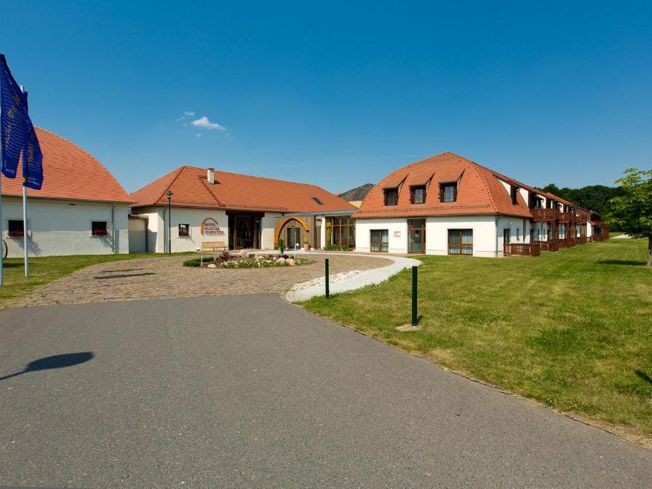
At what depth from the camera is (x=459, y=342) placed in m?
5.93

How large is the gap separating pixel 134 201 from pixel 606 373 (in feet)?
111

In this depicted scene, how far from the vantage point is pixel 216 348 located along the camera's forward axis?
227 inches

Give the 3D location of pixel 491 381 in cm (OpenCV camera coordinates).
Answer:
(195, 161, 439)

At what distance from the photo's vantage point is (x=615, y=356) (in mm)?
5155

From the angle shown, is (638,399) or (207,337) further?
(207,337)

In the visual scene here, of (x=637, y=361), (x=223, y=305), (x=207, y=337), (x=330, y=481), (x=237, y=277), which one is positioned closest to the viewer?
(x=330, y=481)

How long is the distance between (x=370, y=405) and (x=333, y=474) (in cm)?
115

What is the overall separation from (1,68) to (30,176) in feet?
11.5

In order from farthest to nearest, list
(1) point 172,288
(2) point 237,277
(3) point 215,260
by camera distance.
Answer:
1. (3) point 215,260
2. (2) point 237,277
3. (1) point 172,288

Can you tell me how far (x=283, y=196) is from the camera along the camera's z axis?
1583 inches

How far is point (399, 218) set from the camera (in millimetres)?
29622

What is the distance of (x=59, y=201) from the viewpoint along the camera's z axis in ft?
84.2

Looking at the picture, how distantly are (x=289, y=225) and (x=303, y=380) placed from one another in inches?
1233

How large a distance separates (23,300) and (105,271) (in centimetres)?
694

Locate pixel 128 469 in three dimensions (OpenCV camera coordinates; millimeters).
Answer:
(-1422, 1626, 2822)

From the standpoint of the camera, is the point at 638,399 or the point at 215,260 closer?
the point at 638,399

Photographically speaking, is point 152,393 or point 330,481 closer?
point 330,481

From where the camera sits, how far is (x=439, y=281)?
42.8 ft

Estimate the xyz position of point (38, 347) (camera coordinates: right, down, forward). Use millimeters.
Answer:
(-4213, 1515, 5814)

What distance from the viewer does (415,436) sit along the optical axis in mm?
3198

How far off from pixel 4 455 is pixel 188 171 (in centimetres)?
3405

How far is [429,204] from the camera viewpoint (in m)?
28.4
